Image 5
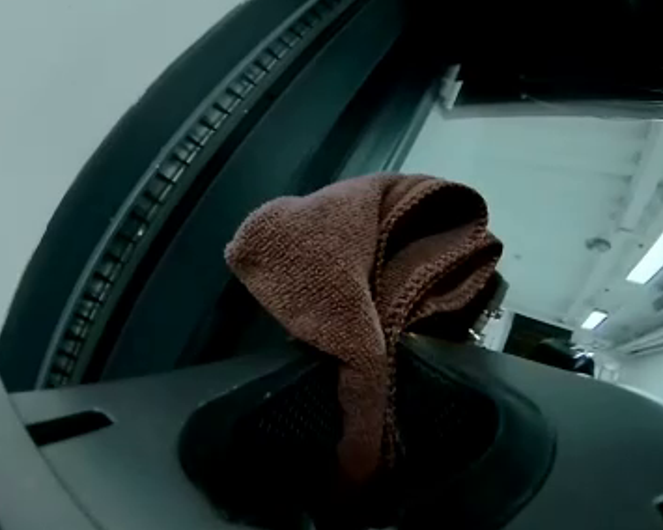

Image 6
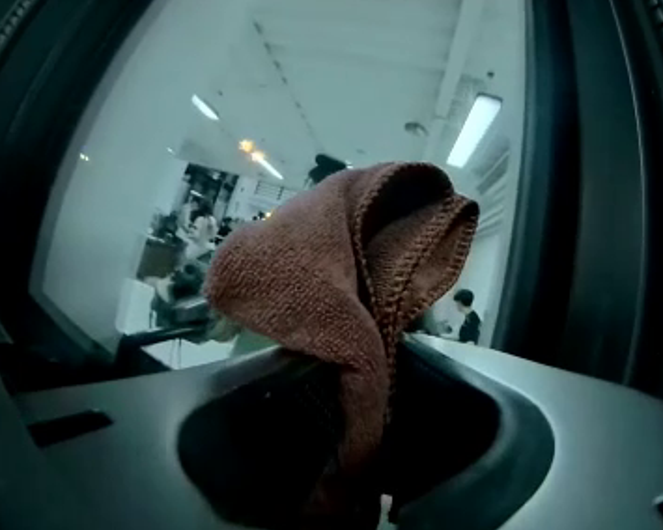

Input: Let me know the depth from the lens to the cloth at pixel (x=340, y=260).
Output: Close to 88 millimetres.
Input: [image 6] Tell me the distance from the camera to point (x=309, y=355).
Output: Close to 84 millimetres.
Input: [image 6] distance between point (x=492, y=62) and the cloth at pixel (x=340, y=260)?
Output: 2170 millimetres
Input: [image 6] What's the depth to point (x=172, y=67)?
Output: Its depth is about 498 millimetres.
